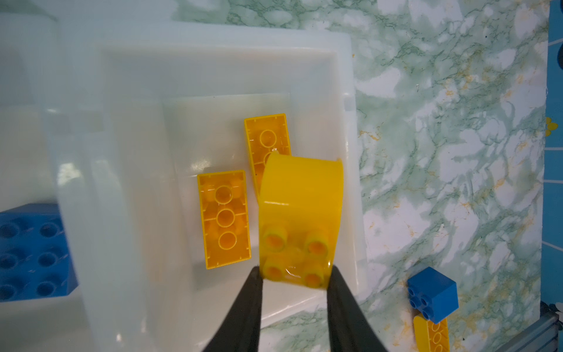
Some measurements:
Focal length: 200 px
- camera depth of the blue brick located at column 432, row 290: 220 millimeters.
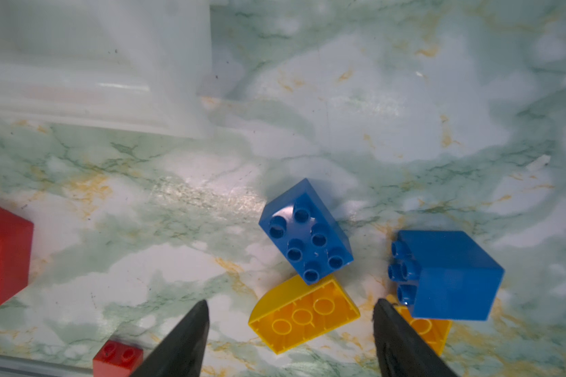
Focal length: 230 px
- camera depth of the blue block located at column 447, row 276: 111 millimeters.
